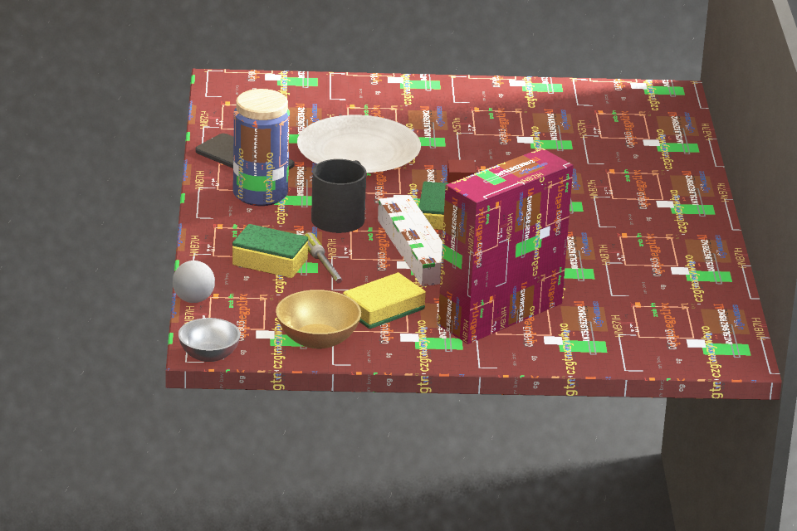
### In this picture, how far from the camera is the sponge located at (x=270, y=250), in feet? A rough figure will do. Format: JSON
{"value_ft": 12}

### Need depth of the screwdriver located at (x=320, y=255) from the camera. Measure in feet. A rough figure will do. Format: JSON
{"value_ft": 13}

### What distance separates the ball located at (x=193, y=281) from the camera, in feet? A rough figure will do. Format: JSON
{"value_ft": 12}

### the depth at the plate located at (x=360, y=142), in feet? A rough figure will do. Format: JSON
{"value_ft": 14}

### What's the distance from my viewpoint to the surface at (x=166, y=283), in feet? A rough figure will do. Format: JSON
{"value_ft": 17}

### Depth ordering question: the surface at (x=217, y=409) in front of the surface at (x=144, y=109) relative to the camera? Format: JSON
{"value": true}

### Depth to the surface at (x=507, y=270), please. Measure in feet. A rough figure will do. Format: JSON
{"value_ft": 12}

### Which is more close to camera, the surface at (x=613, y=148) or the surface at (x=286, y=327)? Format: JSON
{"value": "surface at (x=286, y=327)"}

